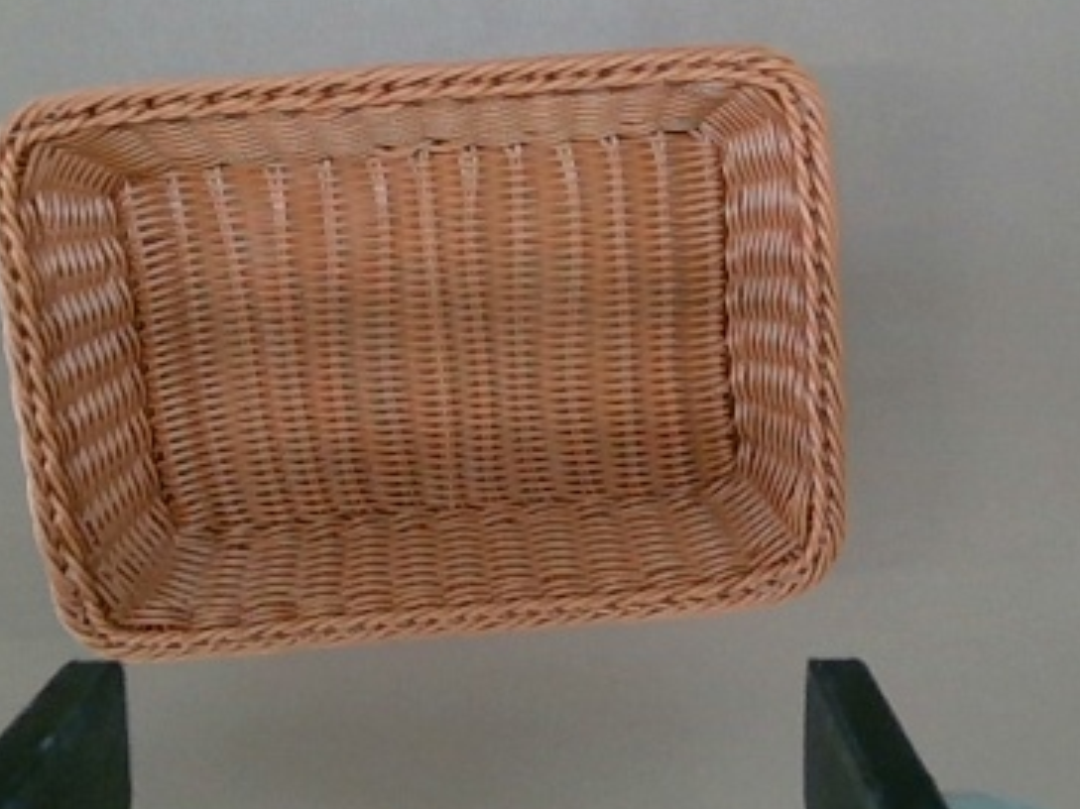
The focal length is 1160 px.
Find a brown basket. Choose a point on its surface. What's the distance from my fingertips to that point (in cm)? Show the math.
Where the fingertips would meet: pixel (469, 686), depth ~ 16.4 cm
Brown basket: pixel (423, 349), depth ~ 53.5 cm
Ahead = object depth - fingertip depth = 53.5 - 16.4 = 37.1 cm
Right of the fingertips ~ -4.4 cm
Down from the fingertips ~ -1.7 cm
Total distance = sqrt(ahead**2 + right**2 + down**2) = sqrt(37.1**2 + (-4.4)**2 + (-1.7)**2) = 37.4 cm
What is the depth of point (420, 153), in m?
0.52
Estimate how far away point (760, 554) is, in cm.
50.9
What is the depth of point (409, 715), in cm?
56.6
